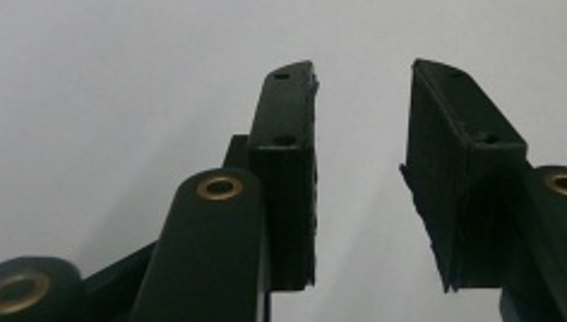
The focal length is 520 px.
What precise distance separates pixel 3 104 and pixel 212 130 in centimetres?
6.3

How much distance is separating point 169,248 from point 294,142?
0.086 feet

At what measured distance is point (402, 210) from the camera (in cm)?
17.8

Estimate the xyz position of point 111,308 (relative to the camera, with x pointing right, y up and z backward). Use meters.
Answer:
(-0.022, -0.019, -0.070)

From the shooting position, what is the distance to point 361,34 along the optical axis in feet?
0.671

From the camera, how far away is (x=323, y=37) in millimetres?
200

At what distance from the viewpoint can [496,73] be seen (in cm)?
21.1

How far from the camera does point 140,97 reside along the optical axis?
0.176 meters

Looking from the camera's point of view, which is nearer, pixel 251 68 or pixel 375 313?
pixel 375 313

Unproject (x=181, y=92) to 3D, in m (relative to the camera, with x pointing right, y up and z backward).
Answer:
(-0.034, 0.023, -0.179)

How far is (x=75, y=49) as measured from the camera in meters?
0.179

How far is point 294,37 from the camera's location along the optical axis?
0.197 metres

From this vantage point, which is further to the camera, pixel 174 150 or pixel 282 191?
pixel 174 150

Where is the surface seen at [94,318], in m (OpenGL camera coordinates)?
(-0.023, -0.019, -0.068)

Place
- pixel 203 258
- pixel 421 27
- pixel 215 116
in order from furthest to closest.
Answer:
pixel 421 27
pixel 215 116
pixel 203 258

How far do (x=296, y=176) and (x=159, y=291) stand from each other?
0.099 ft

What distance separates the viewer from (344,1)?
0.210 metres

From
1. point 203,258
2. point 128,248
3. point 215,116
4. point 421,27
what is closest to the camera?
point 203,258

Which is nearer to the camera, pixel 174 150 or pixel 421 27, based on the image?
pixel 174 150

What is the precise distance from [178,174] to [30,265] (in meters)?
0.103

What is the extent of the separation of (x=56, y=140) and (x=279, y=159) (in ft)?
0.356

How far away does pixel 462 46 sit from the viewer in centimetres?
21.3

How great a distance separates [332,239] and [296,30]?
3.23 inches
